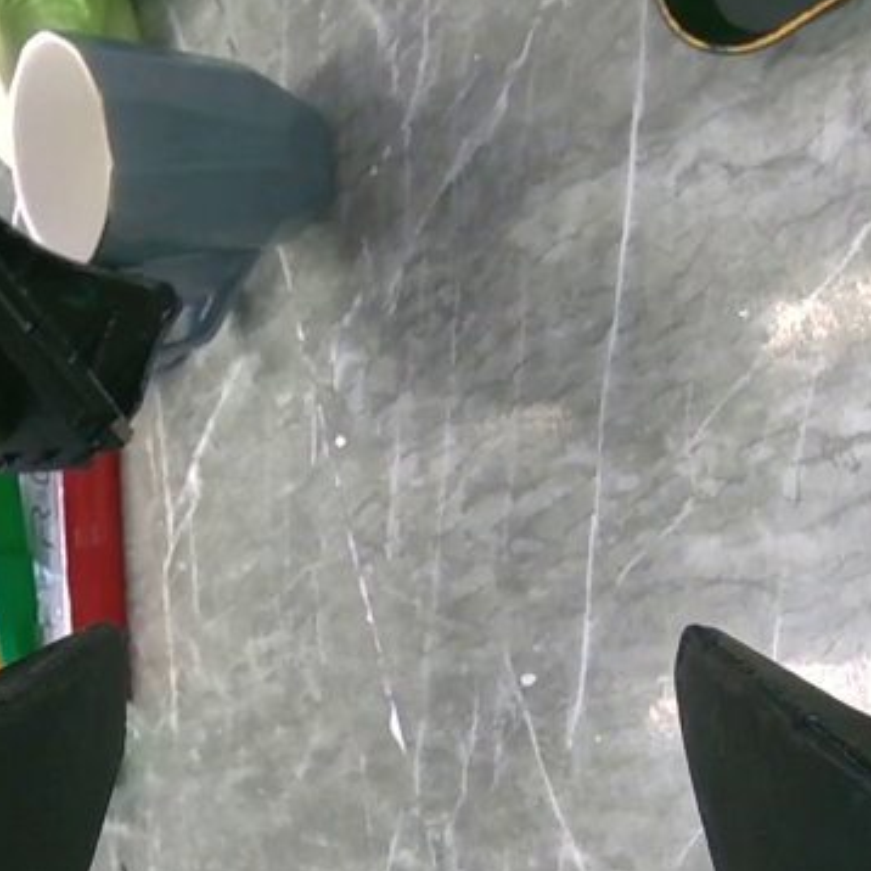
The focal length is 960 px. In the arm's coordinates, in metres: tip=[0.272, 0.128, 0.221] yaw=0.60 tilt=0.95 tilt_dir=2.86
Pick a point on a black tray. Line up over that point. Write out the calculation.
Black tray: at (733, 1)
Where the gripper would land: (867, 486)
Offset right in the picture ≈ -0.049 m
Offset up in the picture ≈ 0.151 m
Picture right, in the arm's axes = (cos(yaw), sin(yaw)) = (cos(0.60), sin(0.60)) = (0.825, 0.565)
Picture up, in the arm's axes = (-sin(yaw), cos(yaw)) = (-0.565, 0.825)
Move = offset right × picture right + offset up × picture up = -0.049 × (0.825, 0.565) + 0.151 × (-0.565, 0.825) = (-0.126, 0.097) m
New position = tip + move = (0.272, 0.128) + (-0.126, 0.097) = (0.146, 0.225) m
Distance to move = √((-0.126)² + 0.097²) = 0.159 m
Lined up already (within 0.02 m)? 0.159 ≥ 0.02, so no
